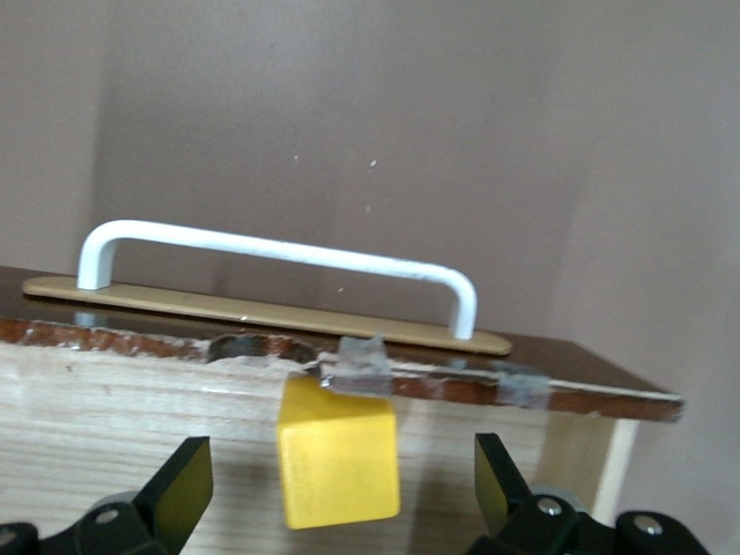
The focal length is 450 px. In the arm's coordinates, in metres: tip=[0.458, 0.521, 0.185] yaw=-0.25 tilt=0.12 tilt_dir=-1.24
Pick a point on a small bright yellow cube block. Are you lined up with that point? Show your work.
Small bright yellow cube block: at (338, 451)
Going straight down, the gripper lands at: (342, 422)
Error right in the picture ≈ -0.002 m
Error up in the picture ≈ -0.012 m
Picture right, in the arm's axes = (cos(yaw), sin(yaw)) = (cos(-0.25), sin(-0.25)) = (0.969, -0.247)
Picture up, in the arm's axes = (-sin(yaw), cos(yaw)) = (0.247, 0.969)
Move = error right · picture right + error up · picture up = -0.002 · (0.969, -0.247) + (-0.012) · (0.247, 0.969) = (-0.005, -0.011) m
New position = tip + move = (0.458, 0.521) + (-0.005, -0.011) = (0.453, 0.510) m
Length of the move = √((-0.005)² + (-0.011)²) = 0.012 m
Lined up (within 0.02 m)? 0.012 < 0.02, so yes
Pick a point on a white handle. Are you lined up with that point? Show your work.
White handle: at (98, 249)
Going straight down, the gripper lands at: (342, 422)
Error right in the picture ≈ -0.094 m
Error up in the picture ≈ 0.069 m
Picture right, in the arm's axes = (cos(yaw), sin(yaw)) = (cos(-0.25), sin(-0.25)) = (0.969, -0.247)
Picture up, in the arm's axes = (-sin(yaw), cos(yaw)) = (0.247, 0.969)
Move = error right · picture right + error up · picture up = -0.094 · (0.969, -0.247) + 0.069 · (0.247, 0.969) = (-0.074, 0.090) m
New position = tip + move = (0.458, 0.521) + (-0.074, 0.090) = (0.384, 0.611) m
Length of the move = √((-0.074)² + 0.090²) = 0.117 m
Lined up (within 0.02 m)? 0.117 ≥ 0.02, so no
